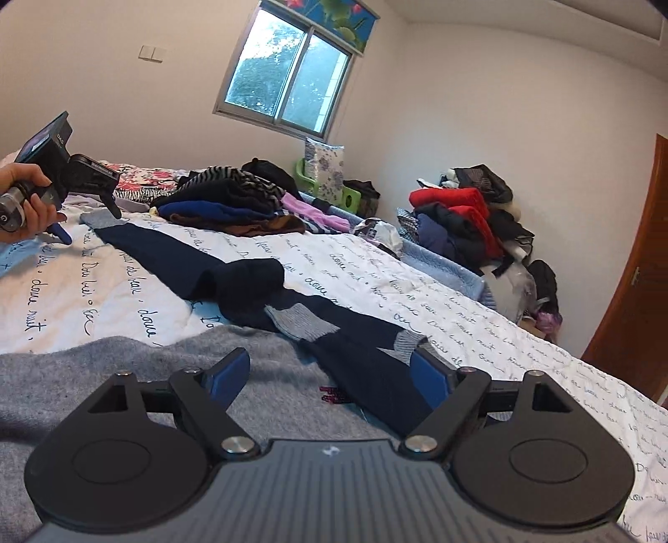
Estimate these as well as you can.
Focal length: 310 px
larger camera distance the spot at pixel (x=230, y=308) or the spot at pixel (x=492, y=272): the spot at pixel (x=492, y=272)
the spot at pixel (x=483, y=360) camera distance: 42 cm
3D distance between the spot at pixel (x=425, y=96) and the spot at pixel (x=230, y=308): 297 cm
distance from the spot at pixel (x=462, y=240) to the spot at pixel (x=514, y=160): 106 cm
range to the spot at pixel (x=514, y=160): 206 cm
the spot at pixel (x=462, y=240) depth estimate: 172 cm
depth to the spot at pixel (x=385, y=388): 29 cm
